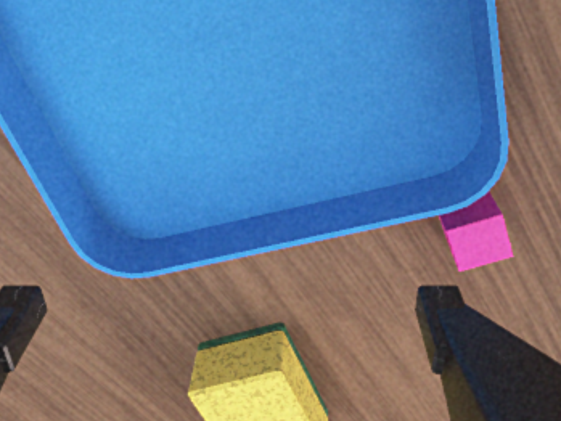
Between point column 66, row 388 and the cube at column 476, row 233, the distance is 0.288m.
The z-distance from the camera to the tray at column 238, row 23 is 0.237m.
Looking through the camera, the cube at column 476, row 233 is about 0.266m away.
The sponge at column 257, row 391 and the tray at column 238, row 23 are 0.201m apart.
